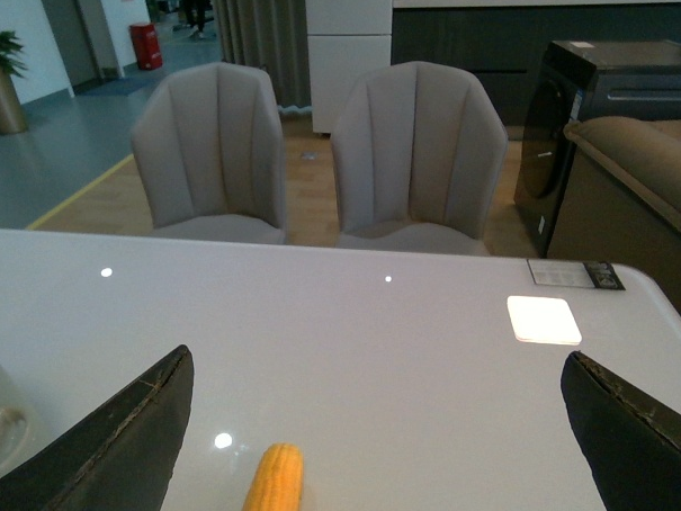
Query: What depth would a depth sensor at the camera report for the spot at <177, 97>? Roughly is fine.
Result: 1.2 meters.
Query: How much distance separates the camera from the spot at <148, 141>? Roughly is fine.
Result: The camera is 1.2 meters from the spot at <148, 141>.
Query: Estimate the extra distance from the camera to the spot at <260, 450> compared with the spot at <96, 449>. Roughly is fine.
Result: Approximately 0.4 meters.
Query: Camera-to-spot at <377, 176> range? Roughly is fine.
Result: About 1.3 meters from the camera.
